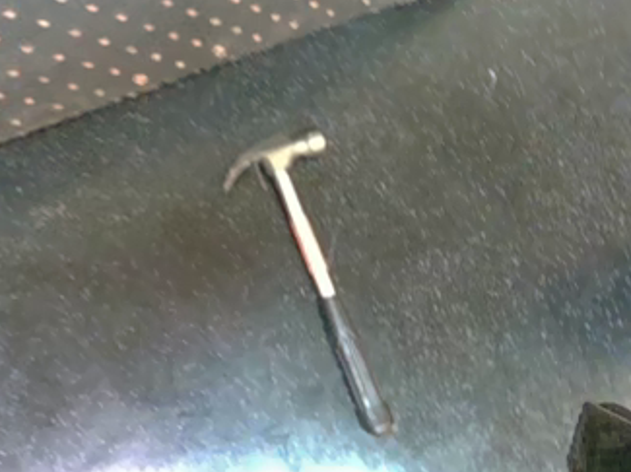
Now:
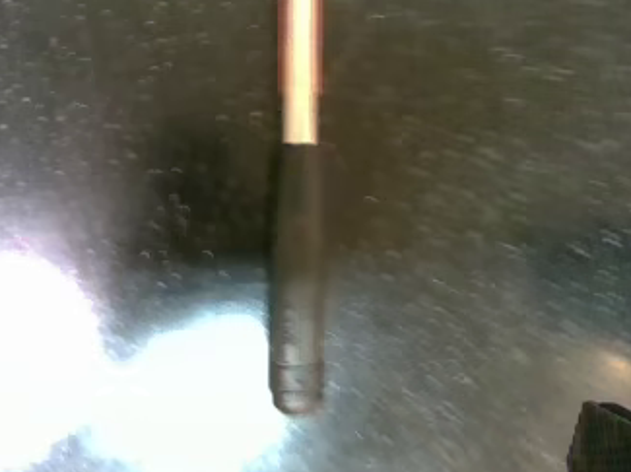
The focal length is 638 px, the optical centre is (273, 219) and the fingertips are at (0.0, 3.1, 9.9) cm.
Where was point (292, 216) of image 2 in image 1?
[338, 331]
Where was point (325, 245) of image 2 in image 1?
[361, 339]
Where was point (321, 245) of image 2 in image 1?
[359, 340]
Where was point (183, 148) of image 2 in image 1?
[273, 320]
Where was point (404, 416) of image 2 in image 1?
[441, 418]
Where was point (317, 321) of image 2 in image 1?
[373, 378]
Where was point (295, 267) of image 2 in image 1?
[350, 354]
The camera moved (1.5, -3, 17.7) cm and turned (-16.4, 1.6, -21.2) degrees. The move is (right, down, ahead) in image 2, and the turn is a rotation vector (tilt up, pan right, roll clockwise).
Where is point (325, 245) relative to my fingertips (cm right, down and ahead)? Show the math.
Same point in image 1: (361, 339)
Lens distortion: small
With the camera's turn undone = (361, 339) rotated by (16.4, -1.6, 21.2) degrees = (327, 179)
Shift in y = 179 − 245 = -66 px
Pixels from centre = 179 − 219 = -40 px
Depth = (focal length × move down − pixels from centre × move ahead) ÷ shift = (638 × (-3) − (-40) × 17.7) ÷ (-66) = (-1914 − (-708)) ÷ (-66) = -1206 ÷ (-66) = 18.3 cm
Right of the camera = (x − centre x) × depth ÷ focal length = (325 − 273) × 18.3 ÷ 638 = 1.5 cm
Down from the camera = (y − centre y) × depth ÷ focal length = (245 − 219) × 18.3 ÷ 638 = 0.7 cm
From the fingertips = (right, down, depth) − fingertips = (1.5, 0.7, 18.3) − (0.0, 3.1, 9.9) = (1.5, -2.4, 8.4) cm
Would closing now pinch that exact spot? no
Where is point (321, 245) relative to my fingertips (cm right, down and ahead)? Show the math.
Same point in image 1: (359, 340)
Lens distortion: small
With the camera's turn undone = (359, 340) rotated by (16.4, -1.6, 21.2) degrees = (324, 179)
Shift in y = 179 − 245 = -66 px
Pixels from centre = 179 − 219 = -40 px
Depth = (focal length × move down − pixels from centre × move ahead) ÷ shift = (638 × (-3) − (-40) × 17.7) ÷ (-66) = (-1914 − (-708)) ÷ (-66) = -1206 ÷ (-66) = 18.3 cm
Right of the camera = (x − centre x) × depth ÷ focal length = (321 − 273) × 18.3 ÷ 638 = 1.4 cm
Down from the camera = (y − centre y) × depth ÷ focal length = (245 − 219) × 18.3 ÷ 638 = 0.7 cm
From the fingertips = (right, down, depth) − fingertips = (1.4, 0.7, 18.3) − (0.0, 3.1, 9.9) = (1.4, -2.4, 8.4) cm
Would closing now pinch that exact spot? no
